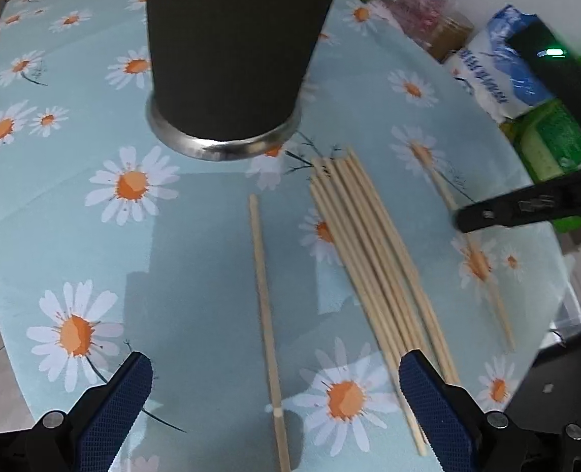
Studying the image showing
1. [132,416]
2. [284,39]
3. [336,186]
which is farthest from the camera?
[336,186]

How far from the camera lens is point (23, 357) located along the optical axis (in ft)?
0.399

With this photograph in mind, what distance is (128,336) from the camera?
0.481 ft

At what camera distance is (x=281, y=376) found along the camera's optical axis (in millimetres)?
158

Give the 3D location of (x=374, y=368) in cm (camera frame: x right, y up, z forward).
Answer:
(5.1, -7.8, 17.1)

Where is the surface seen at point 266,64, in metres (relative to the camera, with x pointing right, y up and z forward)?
(-0.012, 0.093, 0.150)

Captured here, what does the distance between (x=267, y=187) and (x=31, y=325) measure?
17.3 centimetres

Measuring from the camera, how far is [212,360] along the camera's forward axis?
0.153 m

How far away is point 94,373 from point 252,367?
0.291 ft

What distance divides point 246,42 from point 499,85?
0.920 feet

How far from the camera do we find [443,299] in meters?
0.202

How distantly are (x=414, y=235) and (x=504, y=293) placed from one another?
0.104 m

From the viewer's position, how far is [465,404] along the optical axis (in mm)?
71

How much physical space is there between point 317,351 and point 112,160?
0.594ft

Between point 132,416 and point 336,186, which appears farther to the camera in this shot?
point 336,186

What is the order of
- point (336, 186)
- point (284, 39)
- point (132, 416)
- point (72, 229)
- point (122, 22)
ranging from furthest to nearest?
1. point (122, 22)
2. point (336, 186)
3. point (72, 229)
4. point (284, 39)
5. point (132, 416)

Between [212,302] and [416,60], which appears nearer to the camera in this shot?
[212,302]

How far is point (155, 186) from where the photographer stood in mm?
185

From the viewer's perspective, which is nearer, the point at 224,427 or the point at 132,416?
the point at 132,416

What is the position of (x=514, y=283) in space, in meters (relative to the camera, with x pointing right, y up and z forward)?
(0.203, -0.037, 0.228)

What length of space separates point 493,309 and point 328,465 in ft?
0.571

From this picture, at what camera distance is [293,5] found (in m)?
0.119

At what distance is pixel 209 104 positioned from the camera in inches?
6.66
